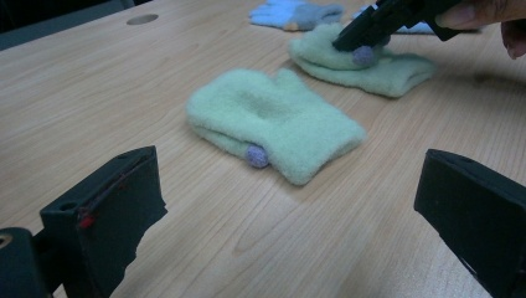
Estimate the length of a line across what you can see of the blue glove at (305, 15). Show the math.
Actual size ≈ 12.3 cm
Edge pixels: (249, 15), (341, 15)
Apparent size = 341 - 249 = 92 px
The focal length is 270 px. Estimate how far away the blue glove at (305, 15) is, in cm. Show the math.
Distance = focal length · actual size / apparent size = 270 · 12.3 / 92 = 36.1 cm
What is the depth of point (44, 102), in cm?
25.9
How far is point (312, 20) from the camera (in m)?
0.305
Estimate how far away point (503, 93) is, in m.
0.205
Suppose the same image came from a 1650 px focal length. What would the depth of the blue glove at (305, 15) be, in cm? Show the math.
Distance = focal length · actual size / apparent size = 1650 · 12.3 / 92 = 220.6 cm
